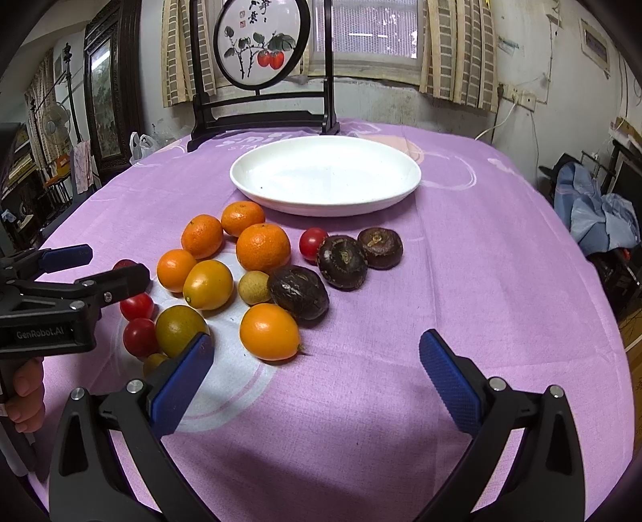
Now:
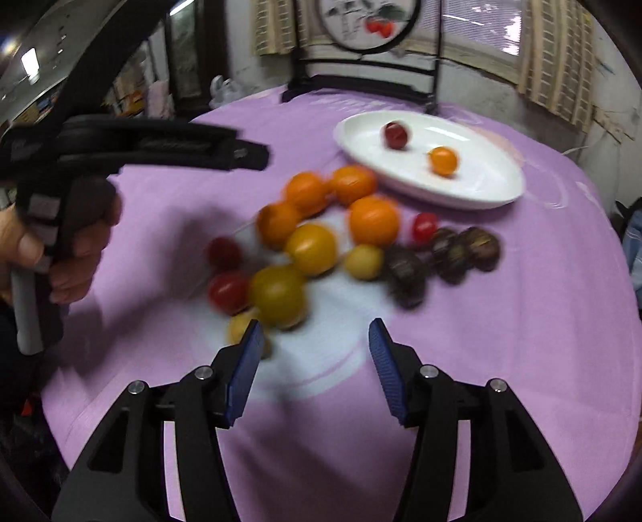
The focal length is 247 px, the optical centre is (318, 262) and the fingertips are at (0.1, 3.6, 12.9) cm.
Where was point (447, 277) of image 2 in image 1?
[343, 283]
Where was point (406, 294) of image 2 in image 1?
[297, 310]
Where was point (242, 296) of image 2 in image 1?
[153, 340]
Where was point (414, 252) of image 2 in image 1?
[307, 267]
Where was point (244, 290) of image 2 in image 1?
[154, 335]
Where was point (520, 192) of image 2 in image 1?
[415, 184]
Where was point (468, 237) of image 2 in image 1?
[363, 239]
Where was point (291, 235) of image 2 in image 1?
[187, 276]
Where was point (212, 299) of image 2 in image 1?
[125, 348]
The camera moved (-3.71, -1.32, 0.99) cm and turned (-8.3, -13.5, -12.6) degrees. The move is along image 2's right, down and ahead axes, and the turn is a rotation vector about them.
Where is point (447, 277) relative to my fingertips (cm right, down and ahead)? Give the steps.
In image 1: (343, 283)
Lens distortion: too large to triangulate
Depth ~ 16.7 cm
Right of the camera ~ 9.7 cm
Down from the camera ~ 1.1 cm
From the fingertips = (right, down, depth) - fingertips = (9.7, 1.1, 16.7) - (0.1, 3.6, 12.9) = (9.6, -2.5, 3.8) cm
Would closing now pinch that exact spot? no
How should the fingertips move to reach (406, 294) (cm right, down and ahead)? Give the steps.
In image 1: (297, 310)
Lens distortion: too large to triangulate
Depth ~ 14.9 cm
Right of the camera ~ 5.6 cm
Down from the camera ~ 2.0 cm
From the fingertips = (right, down, depth) - fingertips = (5.6, 2.0, 14.9) - (0.1, 3.6, 12.9) = (5.5, -1.6, 2.0) cm
Would closing now pinch that exact spot? no
